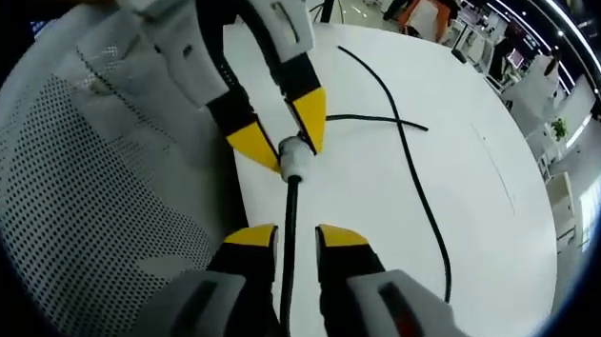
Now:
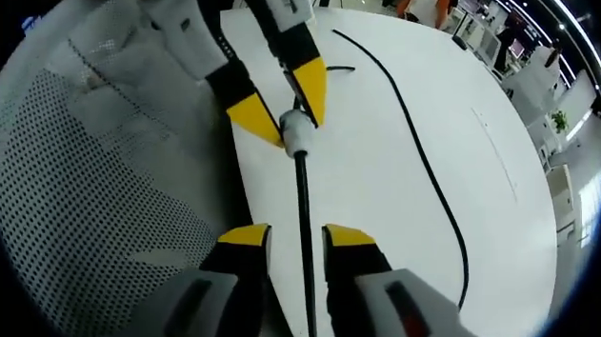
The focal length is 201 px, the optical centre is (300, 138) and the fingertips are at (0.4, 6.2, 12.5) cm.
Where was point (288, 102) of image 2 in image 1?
[287, 125]
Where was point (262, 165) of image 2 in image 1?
[260, 181]
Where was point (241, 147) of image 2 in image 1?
[240, 164]
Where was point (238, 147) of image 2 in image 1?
[237, 163]
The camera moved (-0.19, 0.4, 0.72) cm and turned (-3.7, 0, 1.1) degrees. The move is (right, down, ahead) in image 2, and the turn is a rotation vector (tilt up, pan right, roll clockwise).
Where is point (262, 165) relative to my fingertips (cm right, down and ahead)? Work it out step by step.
Same point in image 1: (260, 181)
Lens distortion: small
With the camera's turn undone = (260, 181) rotated by (3.7, 0, -1.1) degrees = (261, 168)
Parallax in y = 168 - 165 = 3 px, too small to triangulate
Depth ≈ 22.8 cm
Right of the camera = (x - centre x) * depth / focal length = (262 - 300) * 22.8 / 201 = -4.3 cm
Down from the camera = (y - centre y) * depth / focal length = (165 - 138) * 22.8 / 201 = 3.1 cm
From the fingertips = (right, down, depth) - fingertips = (-4.3, 3.1, 22.8) - (0.4, 6.2, 12.5) = (-4.7, -3.1, 10.3) cm
Between the fingers? no
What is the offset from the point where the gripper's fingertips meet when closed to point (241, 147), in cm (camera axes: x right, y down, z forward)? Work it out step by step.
Same point in image 1: (240, 164)
Lens distortion: small
With the camera's turn undone = (240, 164) rotated by (3.7, 0, -1.1) degrees = (241, 152)
Parallax in y = 152 - 147 = 5 px, too small to triangulate
Depth ≈ 23.6 cm
Right of the camera ≈ -7.1 cm
Down from the camera ≈ 1.1 cm
From the fingertips = (right, down, depth) - fingertips = (-7.1, 1.1, 23.6) - (0.4, 6.2, 12.5) = (-7.5, -5.1, 11.1) cm
Between the fingers? no
